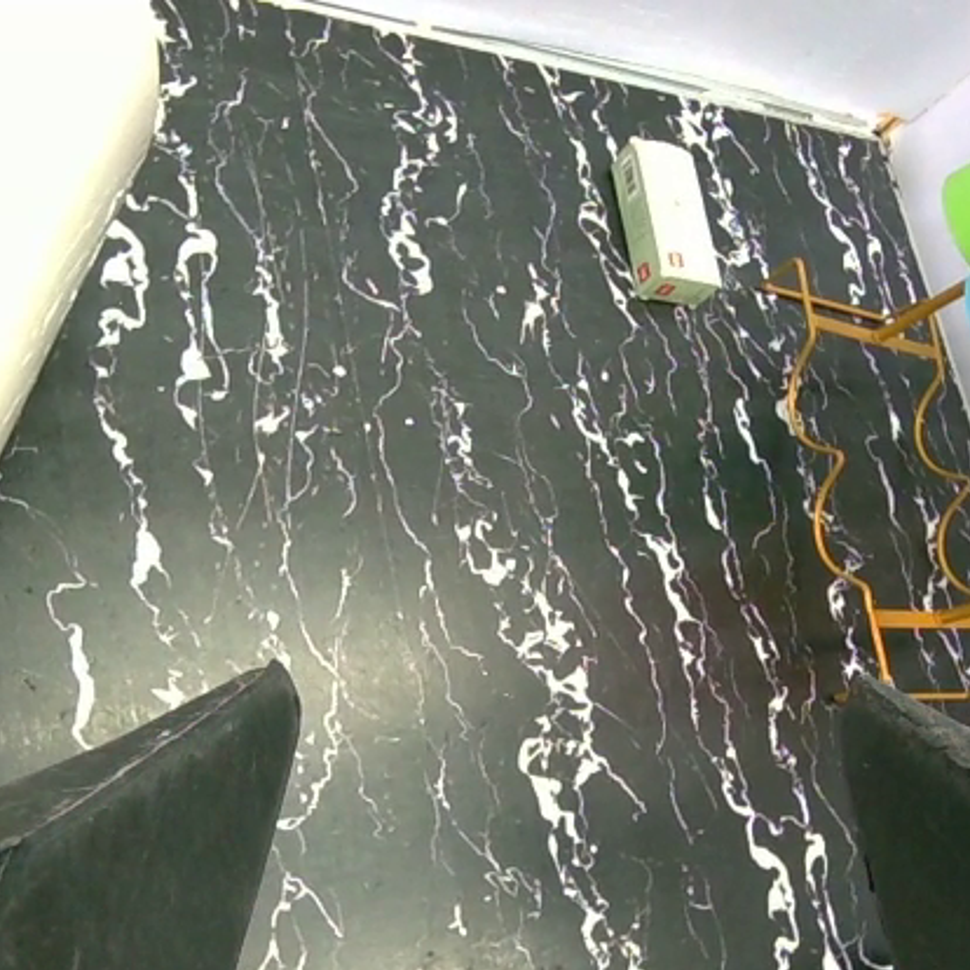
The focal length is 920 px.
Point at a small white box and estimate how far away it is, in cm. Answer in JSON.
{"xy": [661, 197], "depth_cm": 66.0}
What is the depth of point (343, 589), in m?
0.495
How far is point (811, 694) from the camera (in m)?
0.651
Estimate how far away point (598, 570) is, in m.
0.585
